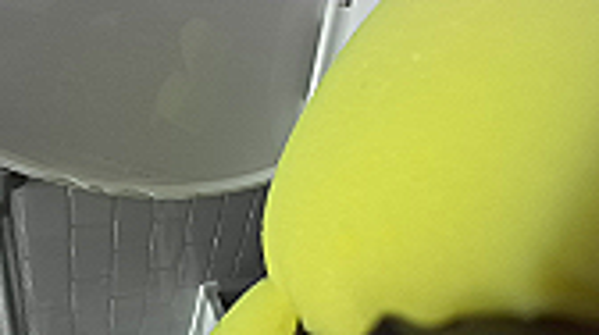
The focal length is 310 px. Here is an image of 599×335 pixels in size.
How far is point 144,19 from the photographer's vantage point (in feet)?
1.067

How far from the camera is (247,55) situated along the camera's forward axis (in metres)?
0.368

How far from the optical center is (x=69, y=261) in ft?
2.289

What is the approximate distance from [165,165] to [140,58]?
12.3 cm

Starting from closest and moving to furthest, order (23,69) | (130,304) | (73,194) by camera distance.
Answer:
(23,69) < (73,194) < (130,304)

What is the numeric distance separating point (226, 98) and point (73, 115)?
0.538 feet

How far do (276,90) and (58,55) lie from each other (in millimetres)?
230

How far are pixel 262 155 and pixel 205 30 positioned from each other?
0.530 ft

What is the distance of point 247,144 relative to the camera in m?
0.402

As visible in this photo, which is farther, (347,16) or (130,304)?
(130,304)

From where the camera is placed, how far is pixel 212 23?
0.346 m

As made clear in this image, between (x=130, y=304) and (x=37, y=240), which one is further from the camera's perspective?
(x=130, y=304)

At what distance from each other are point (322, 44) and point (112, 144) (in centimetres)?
26.8

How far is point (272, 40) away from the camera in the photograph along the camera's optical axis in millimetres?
369

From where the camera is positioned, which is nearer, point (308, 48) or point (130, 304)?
point (308, 48)

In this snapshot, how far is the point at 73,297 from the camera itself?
74.6 cm

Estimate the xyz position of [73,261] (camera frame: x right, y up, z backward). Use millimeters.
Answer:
(-494, -208, -701)

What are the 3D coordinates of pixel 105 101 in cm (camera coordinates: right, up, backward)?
(-20.2, 7.5, -33.7)

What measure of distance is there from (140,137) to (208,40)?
0.135m

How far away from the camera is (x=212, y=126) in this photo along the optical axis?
15.05 inches

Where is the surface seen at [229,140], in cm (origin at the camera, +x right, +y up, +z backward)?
(-7.7, 3.7, -39.4)

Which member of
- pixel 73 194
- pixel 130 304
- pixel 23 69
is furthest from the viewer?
pixel 130 304

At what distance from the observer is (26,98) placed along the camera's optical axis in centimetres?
31.3
